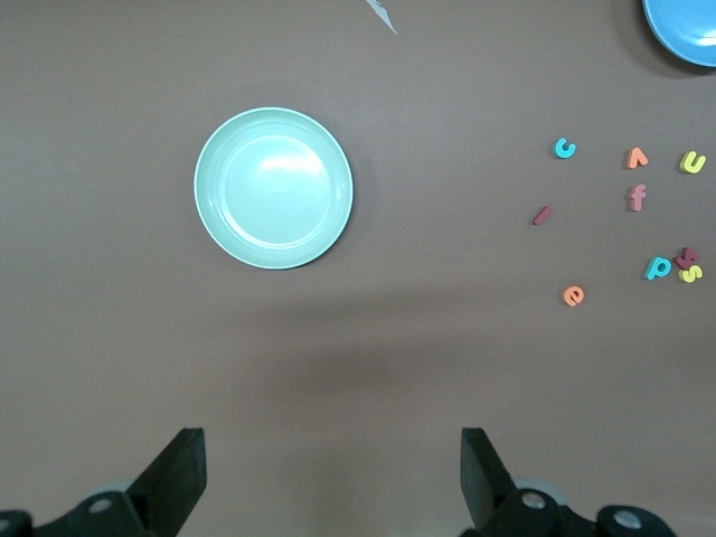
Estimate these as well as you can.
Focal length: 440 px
Operator: Sideways distance, fingertips to the green plate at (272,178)?
Robot: left 4.1 in
Operator: From the fingertips, how far forward (along the gripper axis) is the green plate?
Robot: 15.9 in
Operator: how about the green plate, up or down from the gripper axis in the gripper cam?
Robot: up
